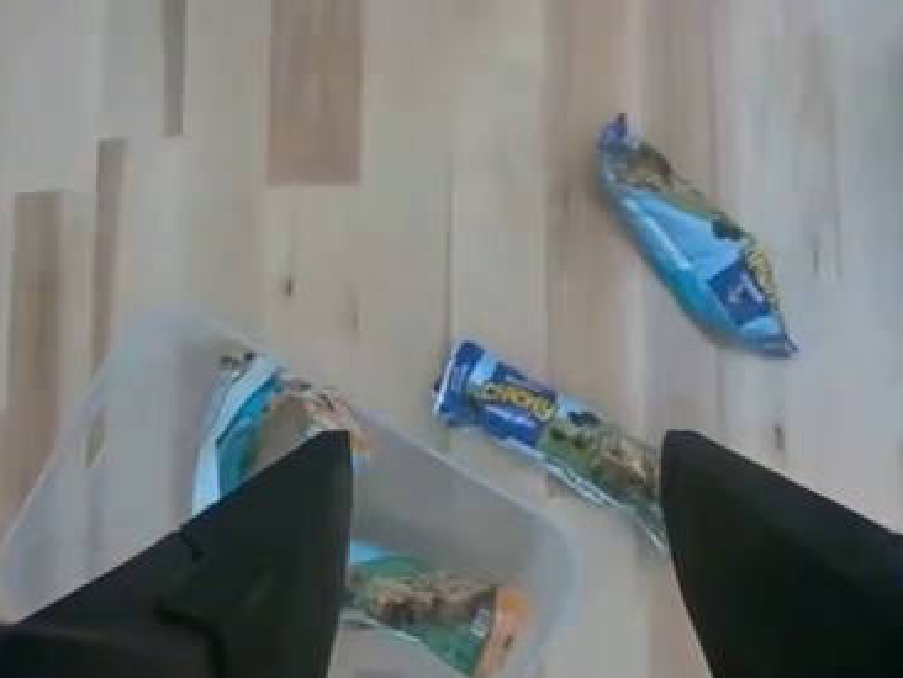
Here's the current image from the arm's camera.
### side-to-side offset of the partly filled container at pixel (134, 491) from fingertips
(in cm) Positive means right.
-15.4

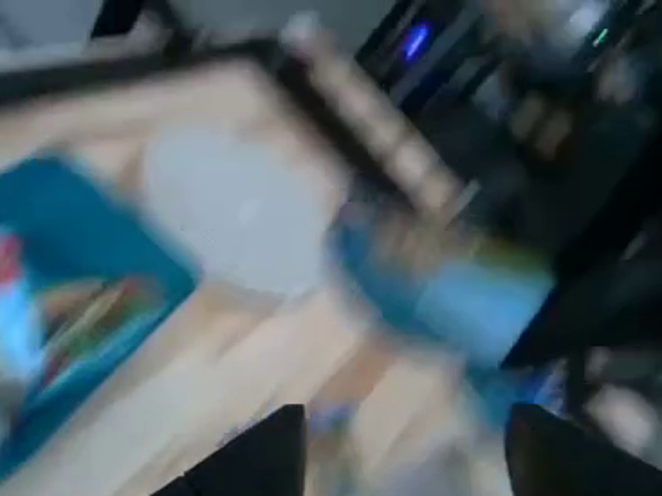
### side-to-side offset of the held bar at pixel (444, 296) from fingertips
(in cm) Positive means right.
+1.3

